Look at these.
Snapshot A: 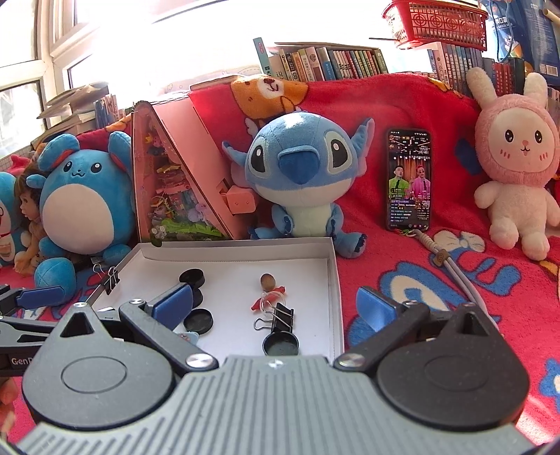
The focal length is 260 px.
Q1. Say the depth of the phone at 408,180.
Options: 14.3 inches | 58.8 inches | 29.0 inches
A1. 14.3 inches

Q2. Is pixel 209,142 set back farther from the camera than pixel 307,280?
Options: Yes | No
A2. Yes

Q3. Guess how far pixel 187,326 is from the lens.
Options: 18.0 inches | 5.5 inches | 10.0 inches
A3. 10.0 inches

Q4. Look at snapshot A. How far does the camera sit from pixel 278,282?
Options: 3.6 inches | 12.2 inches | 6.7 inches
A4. 12.2 inches

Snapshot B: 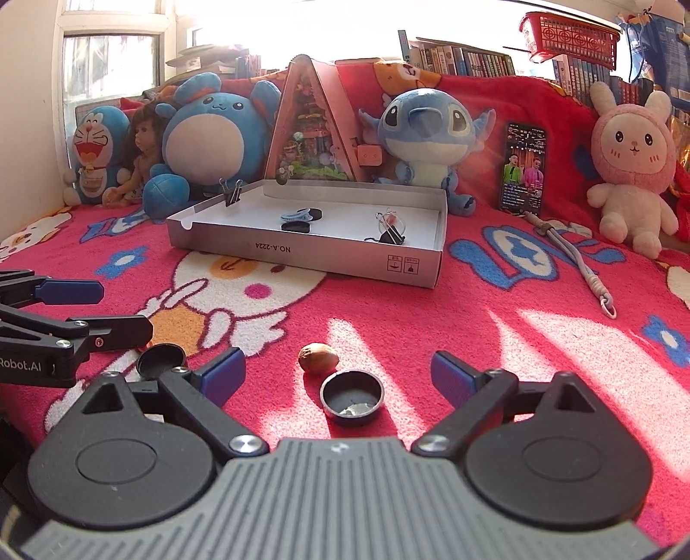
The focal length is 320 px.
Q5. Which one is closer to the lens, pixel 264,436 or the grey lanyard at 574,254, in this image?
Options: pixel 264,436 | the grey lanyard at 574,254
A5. pixel 264,436

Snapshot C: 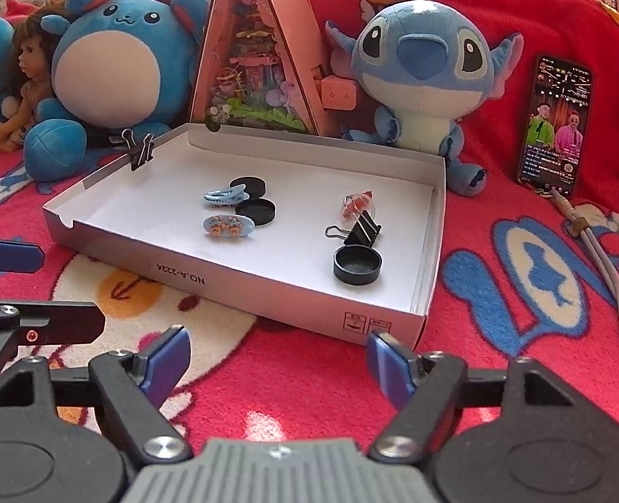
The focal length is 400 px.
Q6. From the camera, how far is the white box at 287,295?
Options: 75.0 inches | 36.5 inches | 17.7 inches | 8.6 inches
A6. 8.6 inches

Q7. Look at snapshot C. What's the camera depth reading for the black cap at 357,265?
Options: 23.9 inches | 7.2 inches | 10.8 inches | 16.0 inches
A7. 10.8 inches

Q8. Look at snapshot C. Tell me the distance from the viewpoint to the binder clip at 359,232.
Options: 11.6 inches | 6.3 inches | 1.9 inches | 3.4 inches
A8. 11.6 inches

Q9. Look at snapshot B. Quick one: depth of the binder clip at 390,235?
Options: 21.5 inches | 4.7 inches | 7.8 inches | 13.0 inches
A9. 13.0 inches

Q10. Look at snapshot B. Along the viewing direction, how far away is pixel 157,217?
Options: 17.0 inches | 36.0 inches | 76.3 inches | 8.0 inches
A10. 17.0 inches

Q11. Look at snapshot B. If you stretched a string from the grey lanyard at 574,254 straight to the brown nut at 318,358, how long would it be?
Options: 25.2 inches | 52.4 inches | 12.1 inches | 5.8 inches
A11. 12.1 inches

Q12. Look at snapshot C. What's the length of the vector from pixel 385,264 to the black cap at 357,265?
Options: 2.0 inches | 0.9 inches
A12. 0.9 inches

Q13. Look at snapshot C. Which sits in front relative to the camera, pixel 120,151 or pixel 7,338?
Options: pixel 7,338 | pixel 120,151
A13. pixel 7,338

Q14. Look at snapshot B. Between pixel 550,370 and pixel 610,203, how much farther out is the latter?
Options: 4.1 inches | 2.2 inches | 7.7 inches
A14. 7.7 inches

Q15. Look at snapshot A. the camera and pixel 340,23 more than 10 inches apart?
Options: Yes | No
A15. Yes

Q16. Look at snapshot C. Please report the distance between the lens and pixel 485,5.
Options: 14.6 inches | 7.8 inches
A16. 14.6 inches

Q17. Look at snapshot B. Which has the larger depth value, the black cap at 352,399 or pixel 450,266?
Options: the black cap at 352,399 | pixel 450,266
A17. pixel 450,266

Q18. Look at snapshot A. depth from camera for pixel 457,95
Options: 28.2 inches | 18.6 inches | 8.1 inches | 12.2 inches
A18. 12.2 inches

